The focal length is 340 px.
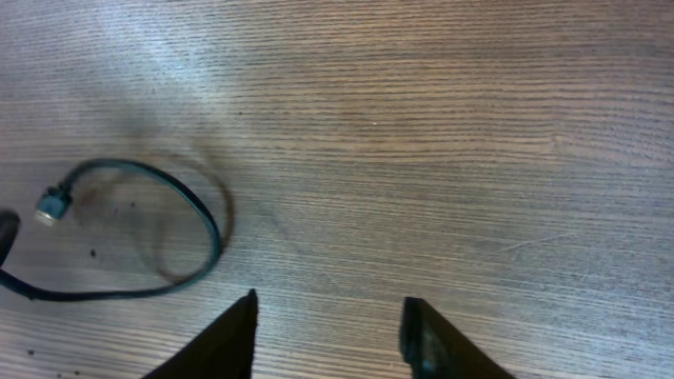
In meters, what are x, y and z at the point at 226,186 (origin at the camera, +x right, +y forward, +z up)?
(-0.064, 0.204, 0.001)

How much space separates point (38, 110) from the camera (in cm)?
21.8

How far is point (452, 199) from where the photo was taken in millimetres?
179

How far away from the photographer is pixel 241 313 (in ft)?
0.264

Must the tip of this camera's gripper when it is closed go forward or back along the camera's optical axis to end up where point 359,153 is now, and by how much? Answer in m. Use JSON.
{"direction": "forward", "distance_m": 0.088}

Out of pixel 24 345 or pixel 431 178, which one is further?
pixel 24 345

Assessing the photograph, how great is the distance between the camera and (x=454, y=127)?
0.171 meters

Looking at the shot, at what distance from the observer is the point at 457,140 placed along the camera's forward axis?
0.565 ft

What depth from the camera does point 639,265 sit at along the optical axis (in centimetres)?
16.9

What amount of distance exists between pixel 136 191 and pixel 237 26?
0.121m

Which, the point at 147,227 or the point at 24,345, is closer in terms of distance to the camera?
the point at 147,227

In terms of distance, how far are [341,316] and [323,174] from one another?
0.293 ft

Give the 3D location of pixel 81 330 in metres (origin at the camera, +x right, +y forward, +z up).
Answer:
(-0.193, 0.259, -0.108)

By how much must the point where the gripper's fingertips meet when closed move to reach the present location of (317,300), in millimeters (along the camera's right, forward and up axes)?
(-10, 116, -34)

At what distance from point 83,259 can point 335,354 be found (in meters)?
0.189

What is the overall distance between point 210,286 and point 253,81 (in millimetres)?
134

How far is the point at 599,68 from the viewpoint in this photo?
152 millimetres

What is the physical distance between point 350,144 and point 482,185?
0.072 m

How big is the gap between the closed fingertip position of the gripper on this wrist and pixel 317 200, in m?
0.104

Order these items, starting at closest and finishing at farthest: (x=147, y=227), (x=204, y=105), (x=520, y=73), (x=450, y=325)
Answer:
(x=450, y=325), (x=520, y=73), (x=204, y=105), (x=147, y=227)

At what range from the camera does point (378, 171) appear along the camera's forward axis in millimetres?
184

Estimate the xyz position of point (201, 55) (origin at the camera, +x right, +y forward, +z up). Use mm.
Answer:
(-73, 188, 74)

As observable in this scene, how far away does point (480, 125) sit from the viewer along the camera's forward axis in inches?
6.62

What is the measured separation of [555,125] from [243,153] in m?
0.162

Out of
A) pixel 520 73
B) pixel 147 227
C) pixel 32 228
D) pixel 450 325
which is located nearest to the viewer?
pixel 450 325

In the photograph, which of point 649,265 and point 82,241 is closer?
point 649,265

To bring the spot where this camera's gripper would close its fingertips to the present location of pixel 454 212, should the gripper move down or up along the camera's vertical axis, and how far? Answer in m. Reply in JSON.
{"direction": "up", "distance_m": 0.022}
